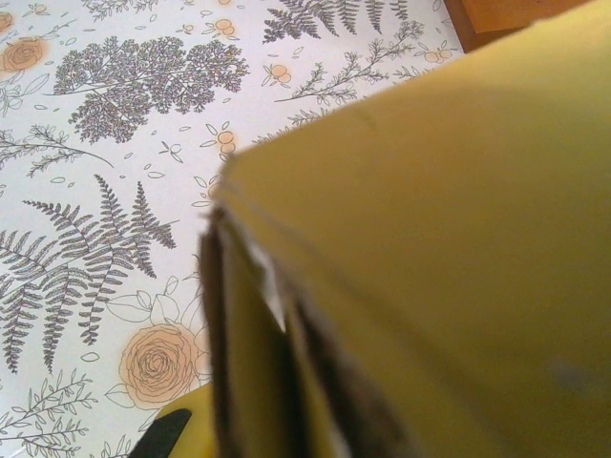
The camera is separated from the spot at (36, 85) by 25 cm.
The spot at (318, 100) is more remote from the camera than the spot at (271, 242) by 8 cm.
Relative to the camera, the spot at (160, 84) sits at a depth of 25 cm.
